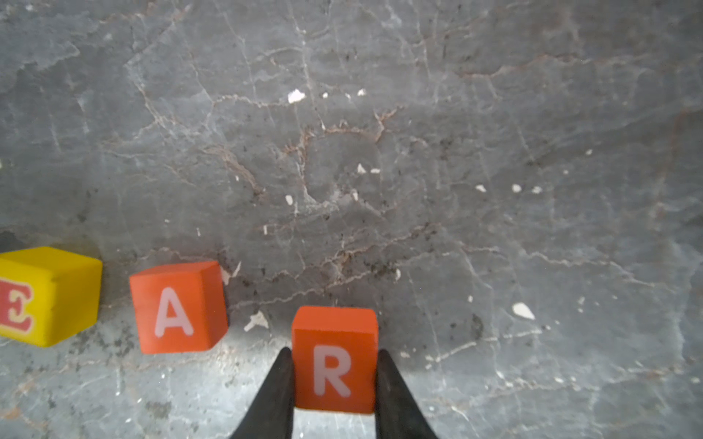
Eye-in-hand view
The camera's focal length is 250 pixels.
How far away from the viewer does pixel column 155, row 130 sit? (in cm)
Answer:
10.2
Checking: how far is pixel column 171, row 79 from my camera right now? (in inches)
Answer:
3.9
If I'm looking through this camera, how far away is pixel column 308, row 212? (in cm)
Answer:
10.1
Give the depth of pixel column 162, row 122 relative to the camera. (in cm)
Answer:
10.1
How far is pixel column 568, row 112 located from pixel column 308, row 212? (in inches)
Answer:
4.1
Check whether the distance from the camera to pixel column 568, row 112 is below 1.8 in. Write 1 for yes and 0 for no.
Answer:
0
